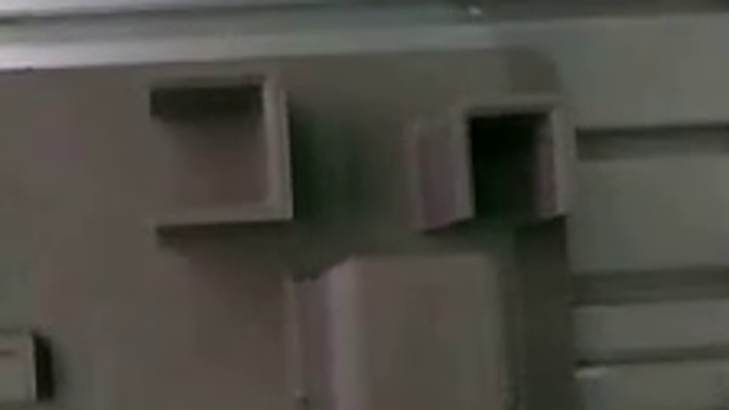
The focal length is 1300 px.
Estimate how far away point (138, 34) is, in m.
0.35
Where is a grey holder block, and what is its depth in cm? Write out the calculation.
Pixel: (489, 157)
Endpoints: (410, 169), (573, 158)
Size in pixels = √((573 - 410)² + (169 - 158)²) = 163 px
Real size ≈ 4.3 cm
Depth = focal length · real size / size in pixels = 1300 · 4.3 / 163 = 34.3 cm
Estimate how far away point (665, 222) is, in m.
0.35
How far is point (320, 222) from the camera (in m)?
0.34
